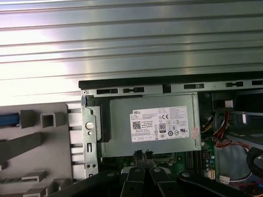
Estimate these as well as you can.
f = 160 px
Q: Can you tell how far the grey fixture at 41,139 is from the camera (inches)?
A: ~14.2 in
Q: Depth of pixel 150,92 from the viewer (inches)?
A: ~8.1 in
Q: camera to pixel 77,74 distance pls
Report lengths in inches.
A: ~14.7 in
Q: Using depth, how far is pixel 114,22 from the grey fixture at 41,139 (inches)?
A: ~12.3 in
Q: How far into the scene is pixel 114,22, counting from the camera (inches)?
A: ~14.9 in
Q: Give me the depth of pixel 254,159. Report lengths in inches.
A: ~12.6 in
Q: Compute the depth of pixel 131,67 in camera coordinates. Report lengths in inches.
A: ~14.8 in
Q: Pixel 55,136: less than 20 in from camera? True or false?
A: true
